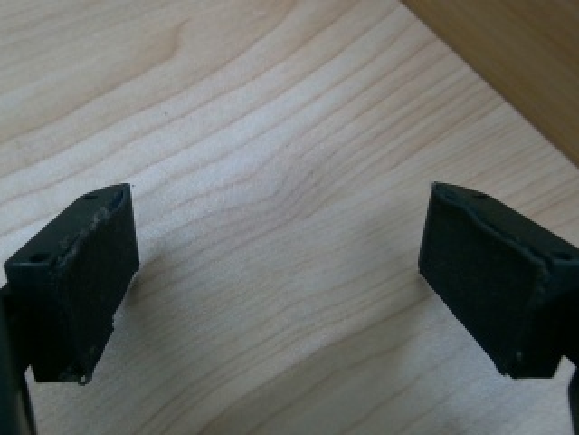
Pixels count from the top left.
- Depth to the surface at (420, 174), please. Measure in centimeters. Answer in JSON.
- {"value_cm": 11.9}
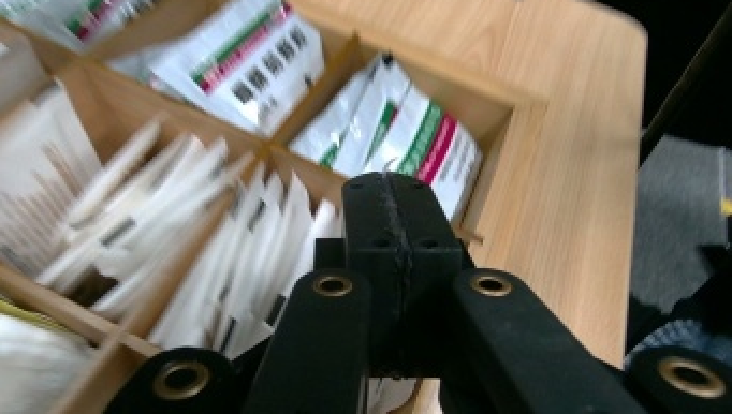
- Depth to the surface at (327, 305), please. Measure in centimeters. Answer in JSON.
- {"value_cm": 7.2}
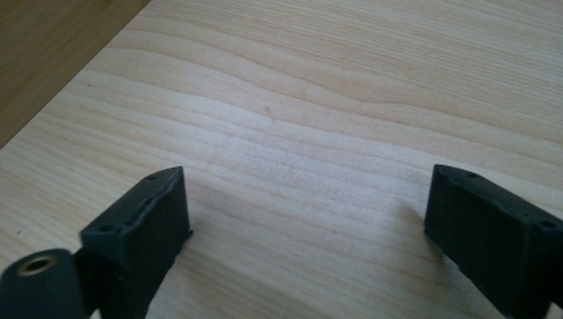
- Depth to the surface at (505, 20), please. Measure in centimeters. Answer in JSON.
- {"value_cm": 15.3}
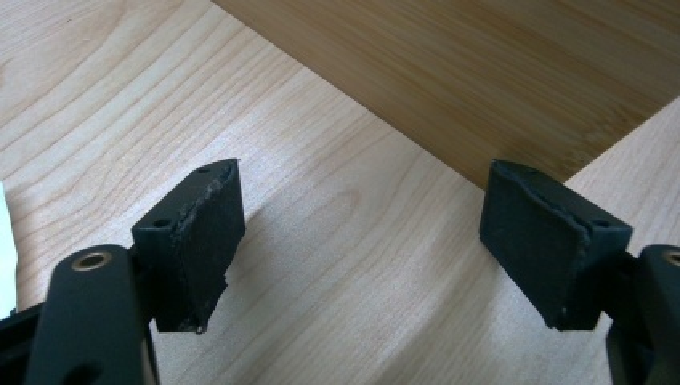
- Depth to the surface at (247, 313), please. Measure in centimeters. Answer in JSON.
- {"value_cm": 9.2}
